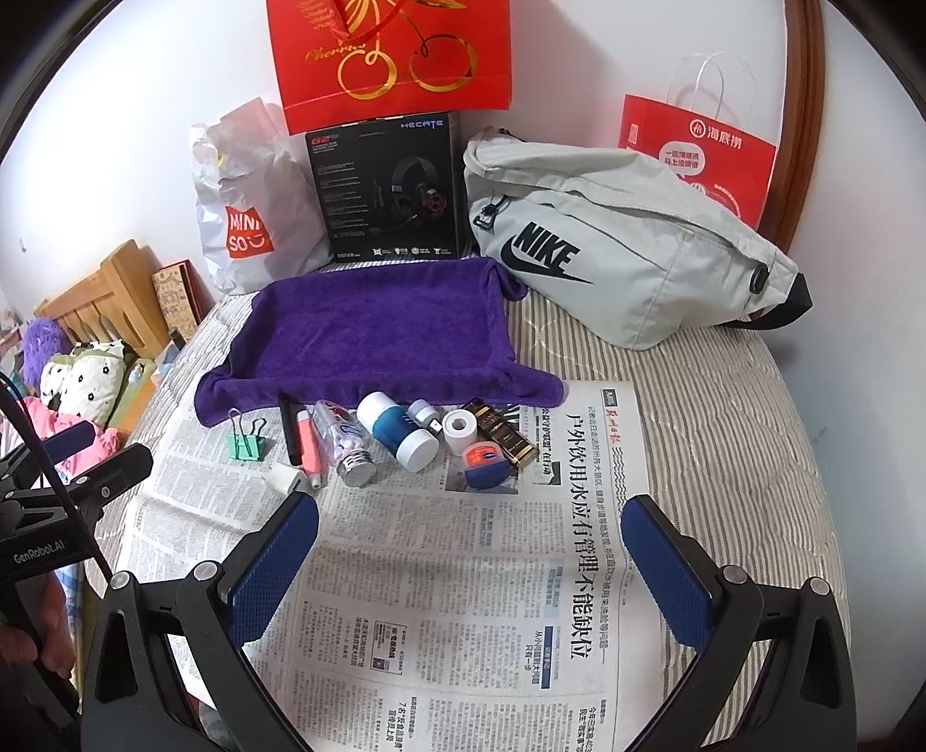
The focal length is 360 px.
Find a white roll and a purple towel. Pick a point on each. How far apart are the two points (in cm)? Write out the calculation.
White roll: at (458, 421), depth ≈ 30.5 cm
Purple towel: at (410, 332), depth ≈ 41.4 cm
Offset across the image ≈ 11.4 cm
Depth offset = 41.4 - 30.5 = 10.9 cm
Distance = sqrt(offset across the image^2 + depth offset^2) = sqrt(11.4^2 + 10.9^2) = 15.8 cm
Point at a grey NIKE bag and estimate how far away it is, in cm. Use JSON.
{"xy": [602, 231], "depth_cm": 33.3}
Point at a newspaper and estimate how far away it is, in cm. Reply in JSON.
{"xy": [445, 615], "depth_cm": 21.9}
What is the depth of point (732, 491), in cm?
26.8
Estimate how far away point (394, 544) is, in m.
0.257
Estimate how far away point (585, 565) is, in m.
0.225
